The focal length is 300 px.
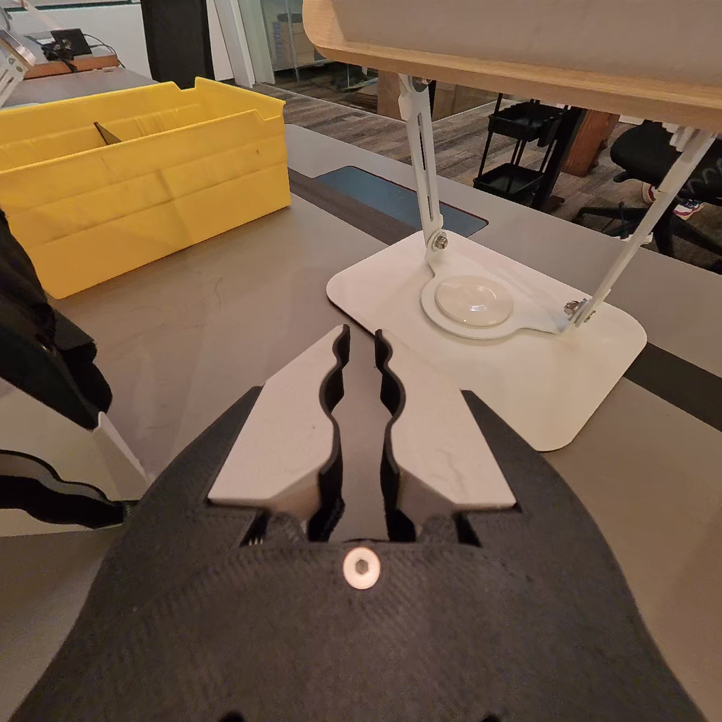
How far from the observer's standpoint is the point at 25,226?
0.24 metres

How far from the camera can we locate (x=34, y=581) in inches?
5.83

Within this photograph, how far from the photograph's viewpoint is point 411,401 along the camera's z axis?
91mm

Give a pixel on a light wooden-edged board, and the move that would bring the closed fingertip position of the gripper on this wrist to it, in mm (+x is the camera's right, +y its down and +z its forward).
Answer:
(508, 82), offset (59, -98, -31)

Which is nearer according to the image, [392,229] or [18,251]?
[18,251]

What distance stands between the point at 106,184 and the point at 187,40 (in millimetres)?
1385

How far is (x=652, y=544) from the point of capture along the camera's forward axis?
0.15 meters

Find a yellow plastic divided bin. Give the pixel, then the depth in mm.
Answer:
(148, 187), 274 mm

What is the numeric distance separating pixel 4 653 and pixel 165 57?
181.0 cm

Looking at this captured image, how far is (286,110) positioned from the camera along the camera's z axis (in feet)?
10.77

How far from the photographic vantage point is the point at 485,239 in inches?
13.00

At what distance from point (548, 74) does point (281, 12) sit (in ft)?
18.56

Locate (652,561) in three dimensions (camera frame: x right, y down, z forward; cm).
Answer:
(14.1, 9.6, 14.6)

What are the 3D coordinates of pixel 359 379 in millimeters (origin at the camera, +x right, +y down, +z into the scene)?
(-1, 13, 218)

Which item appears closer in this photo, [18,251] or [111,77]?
[18,251]

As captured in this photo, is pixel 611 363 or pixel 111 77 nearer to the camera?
pixel 611 363

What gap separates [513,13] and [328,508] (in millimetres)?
219

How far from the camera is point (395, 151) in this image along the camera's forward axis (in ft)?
7.93

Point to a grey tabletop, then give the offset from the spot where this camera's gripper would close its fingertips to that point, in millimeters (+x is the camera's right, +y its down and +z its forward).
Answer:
(195, 312), offset (-147, -28, 116)

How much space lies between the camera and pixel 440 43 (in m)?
0.13
